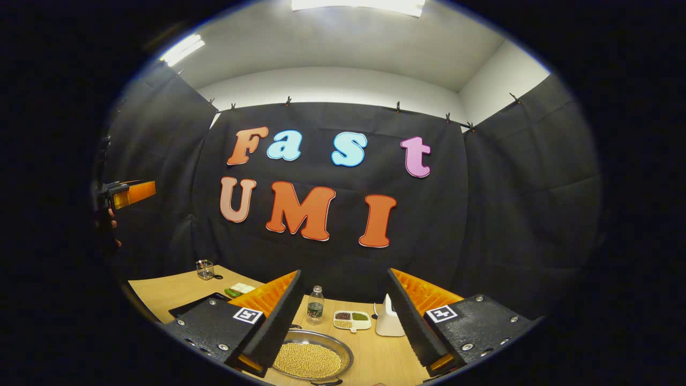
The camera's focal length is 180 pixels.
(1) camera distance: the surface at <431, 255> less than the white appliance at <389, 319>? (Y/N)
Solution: N
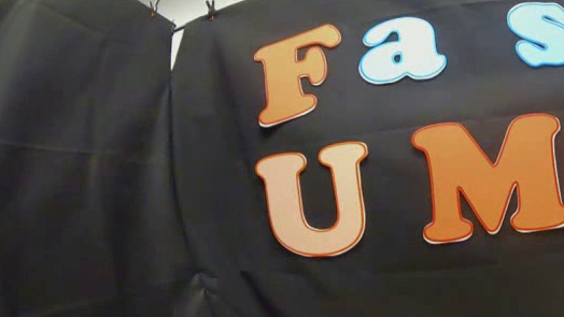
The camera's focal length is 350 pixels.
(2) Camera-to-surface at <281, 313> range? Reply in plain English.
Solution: Somewhere near 885 mm.
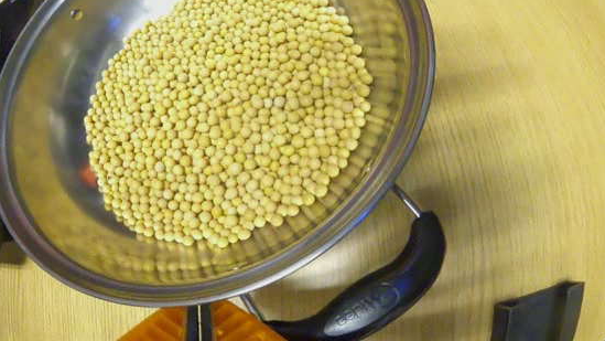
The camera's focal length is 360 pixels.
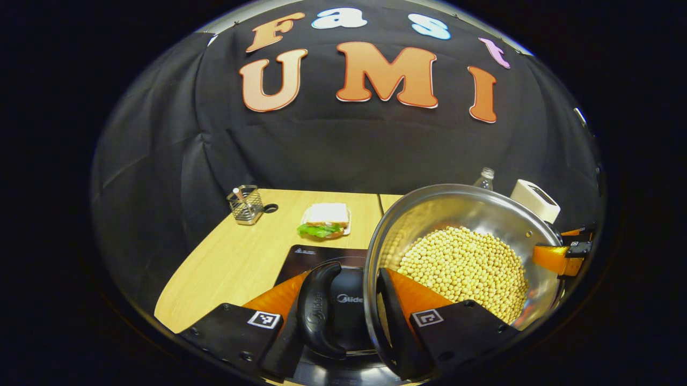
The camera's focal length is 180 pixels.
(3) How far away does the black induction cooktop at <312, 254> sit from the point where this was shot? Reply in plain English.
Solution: That's 318 mm.
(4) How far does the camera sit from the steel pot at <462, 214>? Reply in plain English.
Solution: I'd estimate 187 mm.
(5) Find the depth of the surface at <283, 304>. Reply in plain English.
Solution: Its depth is about 74 mm.
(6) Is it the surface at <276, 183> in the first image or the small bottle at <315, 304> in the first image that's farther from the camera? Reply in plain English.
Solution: It would be the surface at <276, 183> in the first image.
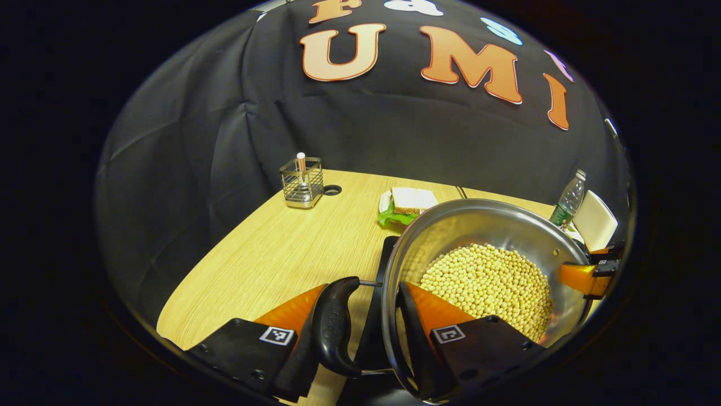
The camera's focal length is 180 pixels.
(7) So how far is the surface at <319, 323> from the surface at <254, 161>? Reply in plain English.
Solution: That's roughly 725 mm.
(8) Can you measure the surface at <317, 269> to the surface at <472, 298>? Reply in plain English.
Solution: ~222 mm
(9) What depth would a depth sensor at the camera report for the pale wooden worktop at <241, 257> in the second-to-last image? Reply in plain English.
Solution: Somewhere near 351 mm.
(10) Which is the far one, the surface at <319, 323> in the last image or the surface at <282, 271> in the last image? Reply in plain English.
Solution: The surface at <282, 271> in the last image.
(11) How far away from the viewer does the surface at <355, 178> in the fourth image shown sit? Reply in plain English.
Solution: About 663 mm.
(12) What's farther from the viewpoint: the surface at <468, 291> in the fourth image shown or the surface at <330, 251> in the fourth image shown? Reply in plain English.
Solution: The surface at <330, 251> in the fourth image shown, by depth.
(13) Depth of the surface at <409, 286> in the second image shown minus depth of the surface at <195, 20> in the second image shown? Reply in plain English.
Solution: -485 mm, approximately.
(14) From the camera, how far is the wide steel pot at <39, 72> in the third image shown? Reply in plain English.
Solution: The depth is 181 mm.
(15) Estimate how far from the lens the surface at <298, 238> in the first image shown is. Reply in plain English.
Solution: About 864 mm from the camera.
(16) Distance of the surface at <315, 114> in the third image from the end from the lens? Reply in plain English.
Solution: Looks like 177 mm.
